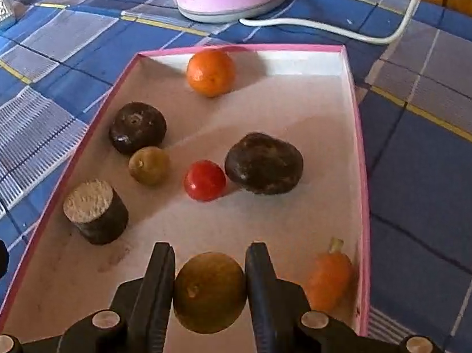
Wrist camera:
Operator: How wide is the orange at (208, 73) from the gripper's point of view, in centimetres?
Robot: Looks like 3.9 cm.
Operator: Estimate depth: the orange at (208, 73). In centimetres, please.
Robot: The orange at (208, 73) sits about 26.9 cm away.
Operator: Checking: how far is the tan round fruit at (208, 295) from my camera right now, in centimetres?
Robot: I'd say 10.5 cm.
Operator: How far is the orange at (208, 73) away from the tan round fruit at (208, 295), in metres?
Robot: approx 0.197 m
